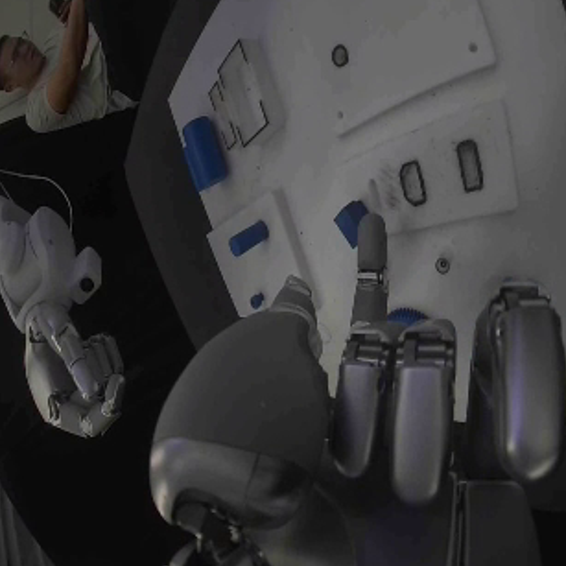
Operator: Say the depth of the point at (340, 192).
Robot: 0.180 metres, roughly.
Operator: Is the point at (507, 115) set back farther from the camera than the point at (262, 288)? Write 1 for yes and 0 for no.
Robot: 0
Operator: 0.5 metres: is the point at (246, 80) farther than that from the camera? Write 1 for yes and 0 for no.
Robot: 0
